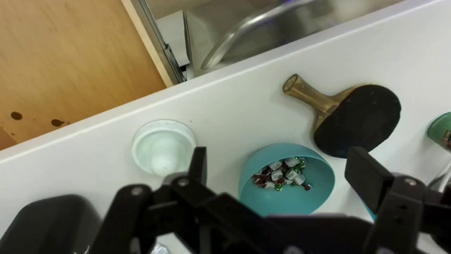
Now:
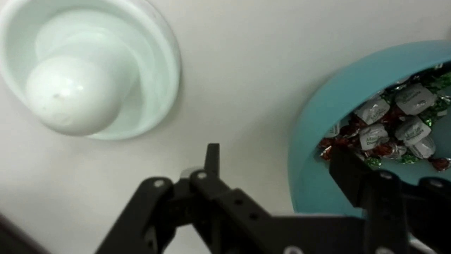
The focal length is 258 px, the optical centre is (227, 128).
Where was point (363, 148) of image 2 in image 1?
[273, 179]
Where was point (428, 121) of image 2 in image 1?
[296, 170]
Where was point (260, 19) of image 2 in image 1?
[227, 132]
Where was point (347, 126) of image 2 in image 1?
[265, 170]
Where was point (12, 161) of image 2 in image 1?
[113, 183]
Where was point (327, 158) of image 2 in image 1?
[257, 183]
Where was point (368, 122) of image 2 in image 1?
[273, 169]
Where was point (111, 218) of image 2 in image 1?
hidden
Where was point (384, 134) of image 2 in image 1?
[281, 174]
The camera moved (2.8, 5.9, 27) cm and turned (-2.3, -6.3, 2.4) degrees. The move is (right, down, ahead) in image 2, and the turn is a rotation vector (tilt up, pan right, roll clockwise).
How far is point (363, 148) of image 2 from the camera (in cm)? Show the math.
Same point in image 1: (273, 179)
Lens distortion: small
With the camera's turn undone = (273, 179) rotated by (2.3, 6.3, -2.4) degrees = (304, 167)
Shift in x = 304 - 363 = -59 px
Pixels from centre = 304 - 227 = 77 px
Depth = (focal length * move right - pixels from centre * move ahead) / shift = (258 * 2.8 - 77 * 27) / (-59) = (722.4 - 2079) / (-59) = -1356.6 / (-59) = 23.0 cm
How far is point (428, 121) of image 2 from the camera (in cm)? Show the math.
Same point in image 1: (296, 170)
Lens distortion: small
With the camera's turn undone = (296, 170) rotated by (2.3, 6.3, -2.4) degrees = (329, 157)
Shift in x = 329 - 428 = -99 px
Pixels from centre = 329 - 227 = 102 px
Depth = (focal length * move right - pixels from centre * move ahead) / shift = (258 * 2.8 - 102 * 27) / (-99) = (722.4 - 2754) / (-99) = -2031.6 / (-99) = 20.5 cm
